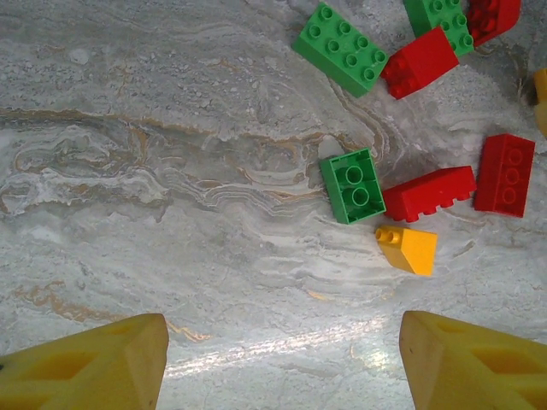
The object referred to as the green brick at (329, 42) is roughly 6.2 centimeters long.
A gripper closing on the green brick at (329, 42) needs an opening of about 3.7 centimeters.
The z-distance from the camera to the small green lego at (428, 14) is 25.1 centimeters.
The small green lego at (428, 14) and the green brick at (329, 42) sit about 8.9 centimeters from each other.
